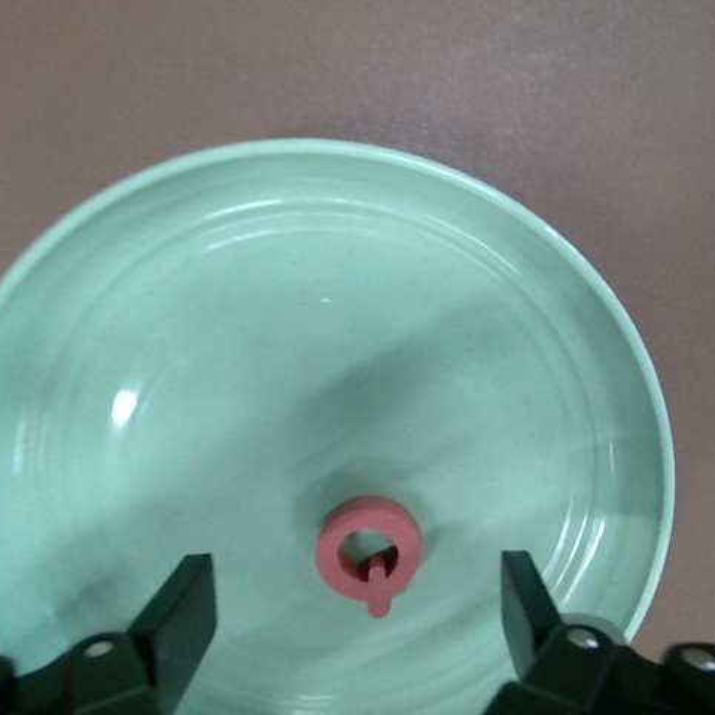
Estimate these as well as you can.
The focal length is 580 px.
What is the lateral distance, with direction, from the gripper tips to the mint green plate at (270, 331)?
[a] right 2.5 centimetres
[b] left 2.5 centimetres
b

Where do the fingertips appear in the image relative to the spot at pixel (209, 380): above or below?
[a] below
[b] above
a

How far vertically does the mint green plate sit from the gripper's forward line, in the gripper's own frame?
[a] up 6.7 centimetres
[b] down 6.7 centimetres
a

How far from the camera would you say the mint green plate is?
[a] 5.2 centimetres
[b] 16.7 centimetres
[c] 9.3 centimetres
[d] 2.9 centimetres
b

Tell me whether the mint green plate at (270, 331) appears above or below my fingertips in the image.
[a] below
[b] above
b

